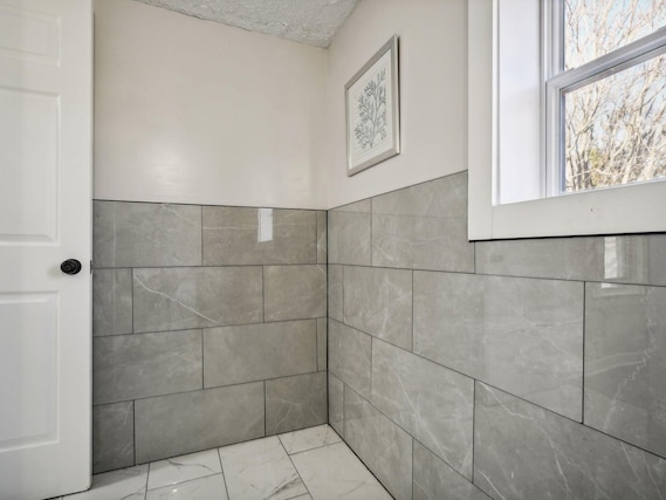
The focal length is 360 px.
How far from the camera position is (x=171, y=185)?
6.27 feet

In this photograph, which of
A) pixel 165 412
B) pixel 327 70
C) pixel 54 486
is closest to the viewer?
pixel 54 486

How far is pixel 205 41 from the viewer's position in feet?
6.53

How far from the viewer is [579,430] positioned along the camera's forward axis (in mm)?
857

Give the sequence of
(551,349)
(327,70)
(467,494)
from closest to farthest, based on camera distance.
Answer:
(551,349) → (467,494) → (327,70)

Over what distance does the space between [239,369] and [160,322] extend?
19.6 inches

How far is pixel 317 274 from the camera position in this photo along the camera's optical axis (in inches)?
87.5

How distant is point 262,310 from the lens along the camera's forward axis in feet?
6.84

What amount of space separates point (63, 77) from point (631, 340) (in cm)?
221

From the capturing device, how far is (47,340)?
1.57 meters

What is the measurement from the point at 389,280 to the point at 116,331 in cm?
137

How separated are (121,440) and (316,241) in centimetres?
145

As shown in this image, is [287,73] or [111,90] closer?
[111,90]

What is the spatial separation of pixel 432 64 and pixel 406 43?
0.74ft

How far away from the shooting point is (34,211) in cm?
156

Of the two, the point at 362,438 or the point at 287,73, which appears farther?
the point at 287,73

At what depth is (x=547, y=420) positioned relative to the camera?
3.05 feet

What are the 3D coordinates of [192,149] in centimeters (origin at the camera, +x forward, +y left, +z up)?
(195, 76, 54)

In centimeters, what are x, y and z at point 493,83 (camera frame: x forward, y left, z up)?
(107, -48, 50)

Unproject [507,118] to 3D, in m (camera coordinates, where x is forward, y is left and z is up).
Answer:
(1.09, -0.53, 0.40)

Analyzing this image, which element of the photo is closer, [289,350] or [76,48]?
[76,48]

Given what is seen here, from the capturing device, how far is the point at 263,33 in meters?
2.12

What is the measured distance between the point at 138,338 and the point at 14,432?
571mm
